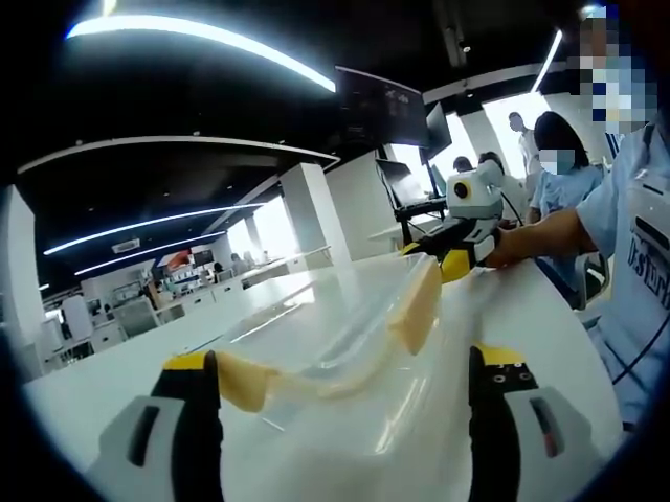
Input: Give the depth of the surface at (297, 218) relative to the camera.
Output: 4607 millimeters.
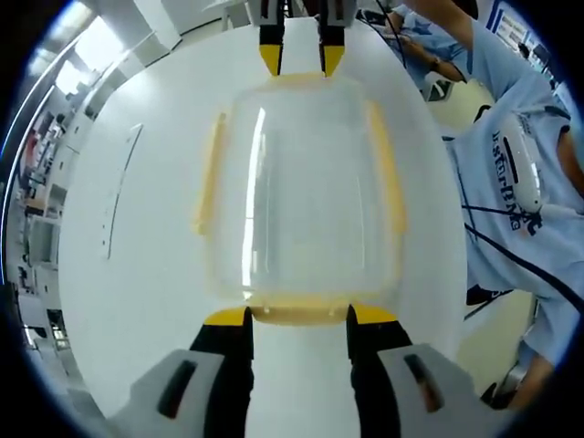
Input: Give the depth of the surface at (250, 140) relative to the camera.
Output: 235 millimeters.
